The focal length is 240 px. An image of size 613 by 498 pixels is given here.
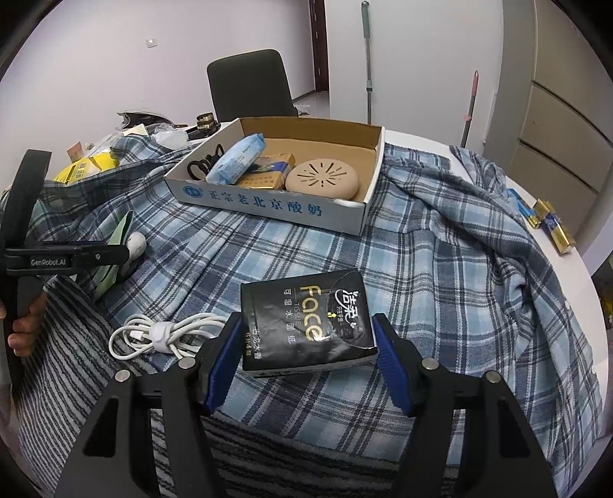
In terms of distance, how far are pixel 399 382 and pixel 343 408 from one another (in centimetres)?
7.3

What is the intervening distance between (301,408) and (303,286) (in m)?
0.080

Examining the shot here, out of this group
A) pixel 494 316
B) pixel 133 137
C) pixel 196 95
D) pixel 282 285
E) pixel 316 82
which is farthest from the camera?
pixel 316 82

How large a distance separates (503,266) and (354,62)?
132.5 centimetres

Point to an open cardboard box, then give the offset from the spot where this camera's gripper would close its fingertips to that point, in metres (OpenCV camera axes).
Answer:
(269, 205), offset (-0.036, -0.084, 0.090)

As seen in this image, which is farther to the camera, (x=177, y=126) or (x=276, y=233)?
(x=177, y=126)

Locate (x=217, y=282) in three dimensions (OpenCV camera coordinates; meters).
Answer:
(-0.075, 0.023, 0.190)

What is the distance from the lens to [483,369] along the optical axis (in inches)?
4.66

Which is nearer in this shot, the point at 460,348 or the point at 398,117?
the point at 460,348

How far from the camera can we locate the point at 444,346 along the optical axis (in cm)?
14.1

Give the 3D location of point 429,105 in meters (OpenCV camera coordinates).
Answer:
(0.668, -0.806, 0.948)

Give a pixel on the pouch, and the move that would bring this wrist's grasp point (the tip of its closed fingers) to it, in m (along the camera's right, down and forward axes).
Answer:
[119,233], offset (-0.195, -0.059, 0.059)

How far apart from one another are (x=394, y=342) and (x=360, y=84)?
4.582 ft

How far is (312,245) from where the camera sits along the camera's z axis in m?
0.211

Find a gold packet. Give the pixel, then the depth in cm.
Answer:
(264, 172), 25.1 cm

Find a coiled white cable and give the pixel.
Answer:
(161, 333)

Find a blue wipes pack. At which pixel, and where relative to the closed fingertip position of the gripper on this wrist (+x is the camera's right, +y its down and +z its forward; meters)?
(237, 157), offset (-0.075, -0.144, 0.106)

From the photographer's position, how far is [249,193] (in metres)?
0.212

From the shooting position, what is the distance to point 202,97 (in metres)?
1.655

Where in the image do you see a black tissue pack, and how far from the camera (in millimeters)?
(306, 325), 104 millimeters

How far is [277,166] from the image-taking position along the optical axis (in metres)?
0.256

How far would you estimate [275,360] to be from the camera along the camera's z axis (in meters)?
0.097

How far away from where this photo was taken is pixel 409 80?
2.930 feet
